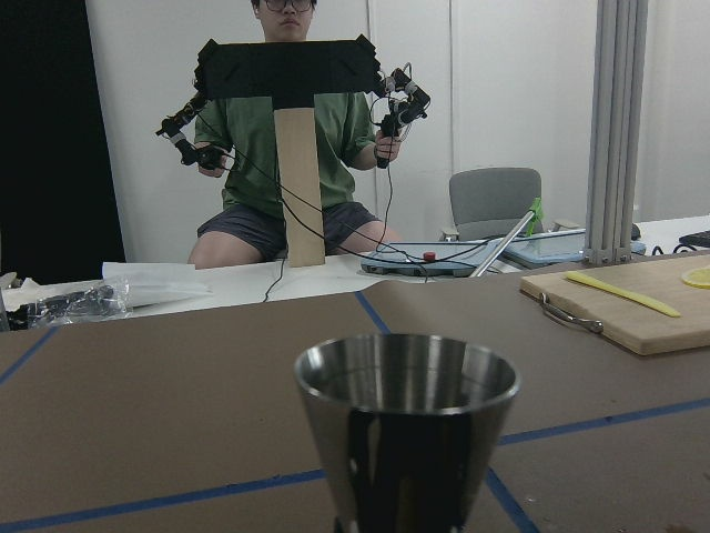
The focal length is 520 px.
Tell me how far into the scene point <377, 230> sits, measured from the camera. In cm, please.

Approx. 155.7 centimeters

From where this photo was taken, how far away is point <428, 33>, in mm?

Approx. 2543 millimeters

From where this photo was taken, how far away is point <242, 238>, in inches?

Approx. 59.4 inches

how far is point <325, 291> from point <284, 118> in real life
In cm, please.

Approx. 44.9 centimeters

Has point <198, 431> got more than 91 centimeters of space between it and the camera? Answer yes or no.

No

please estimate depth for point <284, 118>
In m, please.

Approx. 1.248 meters

